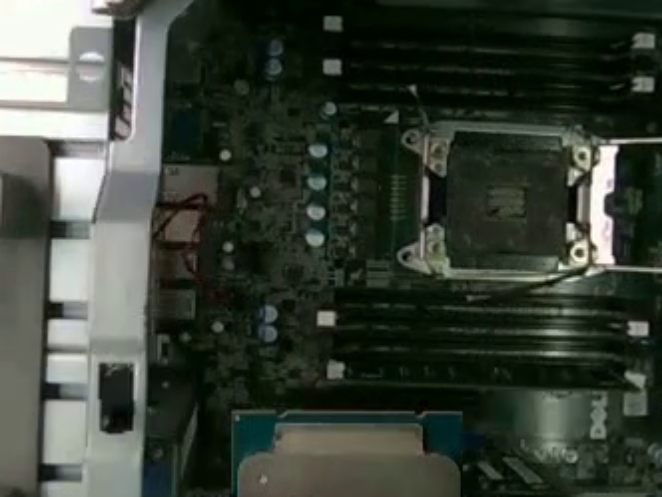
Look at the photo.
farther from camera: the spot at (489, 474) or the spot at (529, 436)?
the spot at (529, 436)
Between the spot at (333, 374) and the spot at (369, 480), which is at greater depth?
the spot at (333, 374)
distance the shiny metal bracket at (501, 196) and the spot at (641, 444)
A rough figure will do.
approximately 14 cm
